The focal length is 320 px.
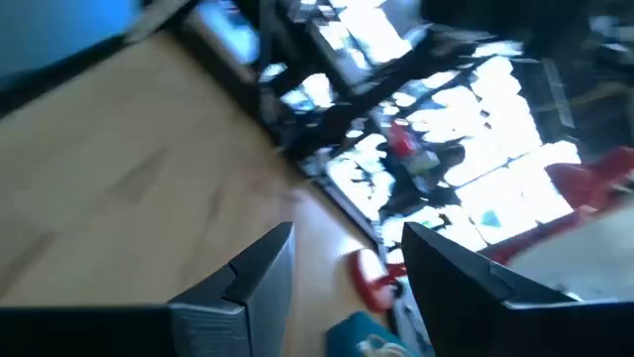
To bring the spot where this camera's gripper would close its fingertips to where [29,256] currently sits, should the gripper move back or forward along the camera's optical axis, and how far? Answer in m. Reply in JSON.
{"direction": "forward", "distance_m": 0.139}

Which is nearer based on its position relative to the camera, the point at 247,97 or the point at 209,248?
the point at 209,248

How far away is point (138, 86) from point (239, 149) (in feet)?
0.615

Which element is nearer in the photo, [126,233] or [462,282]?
[462,282]

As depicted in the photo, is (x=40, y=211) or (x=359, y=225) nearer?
(x=40, y=211)

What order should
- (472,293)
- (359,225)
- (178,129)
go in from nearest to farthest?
(472,293)
(178,129)
(359,225)

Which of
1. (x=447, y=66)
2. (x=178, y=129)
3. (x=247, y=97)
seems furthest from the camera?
(x=247, y=97)

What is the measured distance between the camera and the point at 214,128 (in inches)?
21.26

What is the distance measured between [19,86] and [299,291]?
1.413ft

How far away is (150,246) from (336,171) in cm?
61.2

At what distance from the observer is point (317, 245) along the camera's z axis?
645mm

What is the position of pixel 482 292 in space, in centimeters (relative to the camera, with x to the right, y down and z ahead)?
(3.1, 2.2, 6.3)

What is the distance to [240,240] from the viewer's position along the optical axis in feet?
1.518

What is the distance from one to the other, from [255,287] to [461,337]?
0.048m

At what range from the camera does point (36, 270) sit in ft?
0.813

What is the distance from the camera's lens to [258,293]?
0.064 meters

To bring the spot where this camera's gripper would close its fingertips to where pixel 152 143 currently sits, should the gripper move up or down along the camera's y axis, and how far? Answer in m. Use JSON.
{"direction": "up", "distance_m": 0.064}

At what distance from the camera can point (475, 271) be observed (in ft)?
0.230

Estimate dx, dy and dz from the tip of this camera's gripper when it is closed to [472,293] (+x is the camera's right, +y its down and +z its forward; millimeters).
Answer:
(20, 5, -43)

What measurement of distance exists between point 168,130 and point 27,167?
0.185 m

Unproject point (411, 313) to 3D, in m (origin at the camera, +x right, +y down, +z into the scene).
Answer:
(0.232, 0.355, 0.839)

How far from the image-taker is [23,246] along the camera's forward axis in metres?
0.249

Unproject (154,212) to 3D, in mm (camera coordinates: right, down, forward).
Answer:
(-192, 39, 362)

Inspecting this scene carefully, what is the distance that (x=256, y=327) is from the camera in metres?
0.063

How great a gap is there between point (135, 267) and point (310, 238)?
360 mm

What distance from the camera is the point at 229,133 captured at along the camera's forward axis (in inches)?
22.49

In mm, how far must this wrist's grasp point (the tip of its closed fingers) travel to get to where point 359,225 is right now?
783
